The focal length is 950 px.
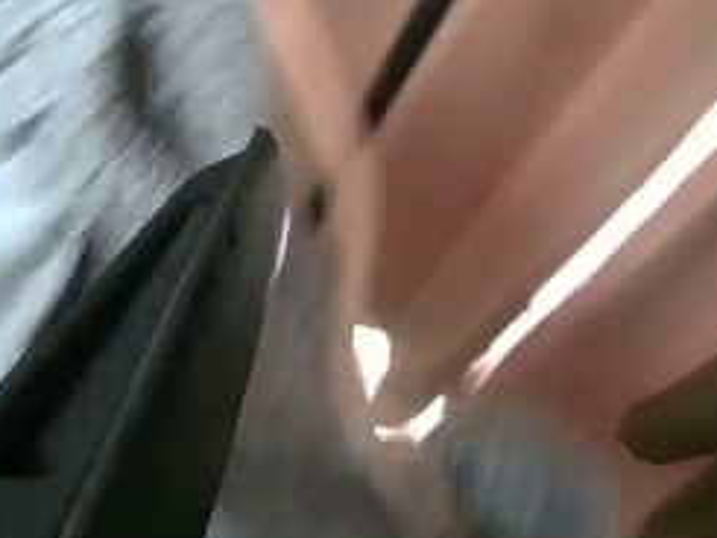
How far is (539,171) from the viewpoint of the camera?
81.3 centimetres

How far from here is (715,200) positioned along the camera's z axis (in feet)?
2.22

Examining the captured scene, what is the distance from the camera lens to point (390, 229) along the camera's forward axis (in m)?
1.04

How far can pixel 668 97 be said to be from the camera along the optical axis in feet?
2.21

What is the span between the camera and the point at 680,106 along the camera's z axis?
67.0cm

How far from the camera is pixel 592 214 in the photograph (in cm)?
79.8

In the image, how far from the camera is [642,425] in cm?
80.8
